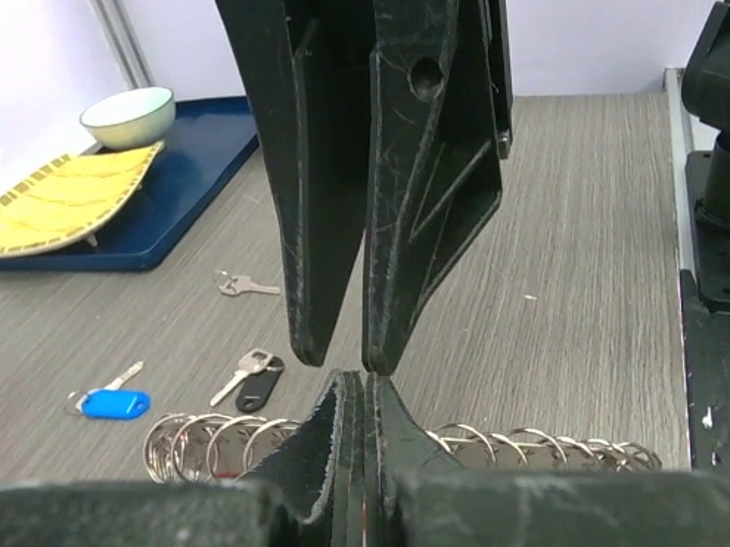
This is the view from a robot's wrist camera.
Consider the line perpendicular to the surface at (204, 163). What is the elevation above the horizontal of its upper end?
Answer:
89 deg
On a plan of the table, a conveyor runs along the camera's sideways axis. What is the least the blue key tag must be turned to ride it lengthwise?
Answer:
7 deg
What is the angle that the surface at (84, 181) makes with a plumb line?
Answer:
86 deg
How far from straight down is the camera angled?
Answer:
54 deg
